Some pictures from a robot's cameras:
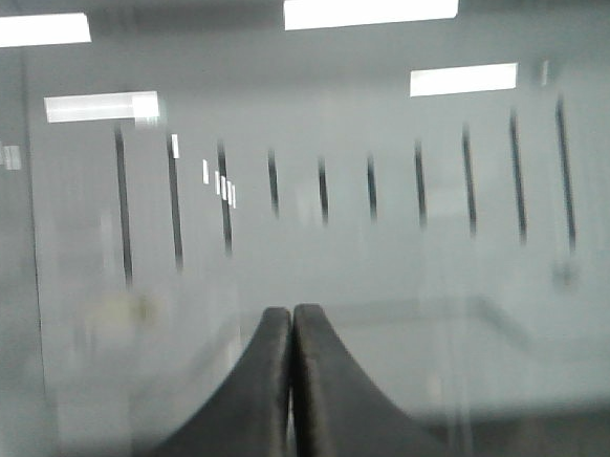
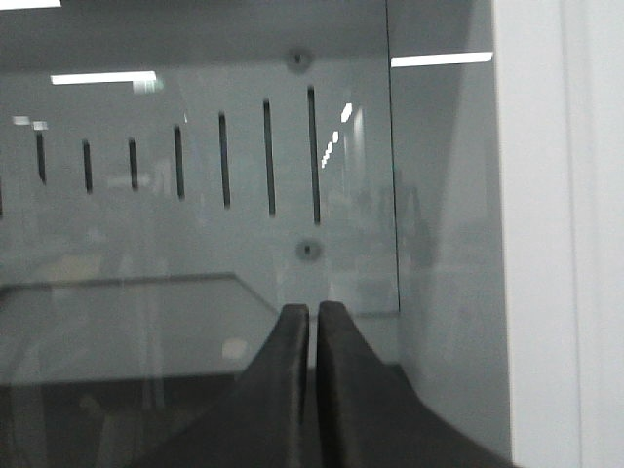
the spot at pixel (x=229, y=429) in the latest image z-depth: 0.07 m
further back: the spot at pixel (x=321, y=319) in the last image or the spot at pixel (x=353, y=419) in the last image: The spot at pixel (x=321, y=319) in the last image
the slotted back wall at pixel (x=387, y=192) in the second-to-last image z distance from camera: 1.13 m
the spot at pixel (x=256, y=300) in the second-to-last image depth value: 1.19 m
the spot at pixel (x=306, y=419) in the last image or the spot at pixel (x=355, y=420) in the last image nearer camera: The spot at pixel (x=355, y=420) in the last image
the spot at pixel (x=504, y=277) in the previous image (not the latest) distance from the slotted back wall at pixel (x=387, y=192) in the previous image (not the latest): 0.34 m
